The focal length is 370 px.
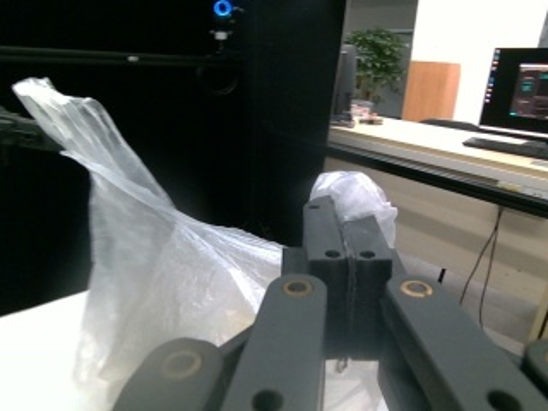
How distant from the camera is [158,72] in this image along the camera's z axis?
1405mm

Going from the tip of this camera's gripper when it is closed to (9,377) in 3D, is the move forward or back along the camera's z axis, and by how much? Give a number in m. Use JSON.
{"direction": "forward", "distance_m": 0.359}

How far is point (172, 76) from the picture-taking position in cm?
144.1

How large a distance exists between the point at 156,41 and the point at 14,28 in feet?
1.409

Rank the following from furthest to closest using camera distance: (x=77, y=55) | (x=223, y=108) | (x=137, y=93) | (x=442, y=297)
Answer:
(x=223, y=108) → (x=137, y=93) → (x=77, y=55) → (x=442, y=297)

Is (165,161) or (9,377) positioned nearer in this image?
(9,377)

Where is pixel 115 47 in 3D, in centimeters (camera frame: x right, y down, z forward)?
(-53.7, -54.1, 130.4)

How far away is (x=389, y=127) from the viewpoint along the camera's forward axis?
187.5cm

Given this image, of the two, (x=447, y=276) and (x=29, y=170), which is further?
(x=447, y=276)

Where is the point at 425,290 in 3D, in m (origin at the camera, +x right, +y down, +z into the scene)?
(0.028, 0.016, 0.068)

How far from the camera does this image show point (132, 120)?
4.576ft

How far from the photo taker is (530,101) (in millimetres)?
1471

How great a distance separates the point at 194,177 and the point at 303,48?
27.48 inches

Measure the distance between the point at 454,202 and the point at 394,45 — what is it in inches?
151.58

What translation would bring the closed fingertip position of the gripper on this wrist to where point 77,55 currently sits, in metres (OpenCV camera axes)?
(-0.608, -0.461, 1.054)

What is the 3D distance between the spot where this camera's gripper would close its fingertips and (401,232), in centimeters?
165.0

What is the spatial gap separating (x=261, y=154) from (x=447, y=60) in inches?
138.35

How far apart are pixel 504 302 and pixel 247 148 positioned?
1.433 meters

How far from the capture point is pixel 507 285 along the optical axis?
1.372m

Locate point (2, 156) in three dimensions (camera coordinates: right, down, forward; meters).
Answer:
(-0.262, -0.047, 0.378)

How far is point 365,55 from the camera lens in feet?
15.889

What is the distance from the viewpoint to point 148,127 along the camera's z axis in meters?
1.442

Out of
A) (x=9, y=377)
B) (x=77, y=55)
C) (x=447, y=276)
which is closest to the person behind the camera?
(x=9, y=377)

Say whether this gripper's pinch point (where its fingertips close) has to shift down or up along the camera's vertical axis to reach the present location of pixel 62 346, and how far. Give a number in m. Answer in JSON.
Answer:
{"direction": "down", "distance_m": 0.183}

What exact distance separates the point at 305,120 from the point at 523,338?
4.267 feet

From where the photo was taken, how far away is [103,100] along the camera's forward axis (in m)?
1.304

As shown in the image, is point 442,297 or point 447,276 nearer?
point 442,297
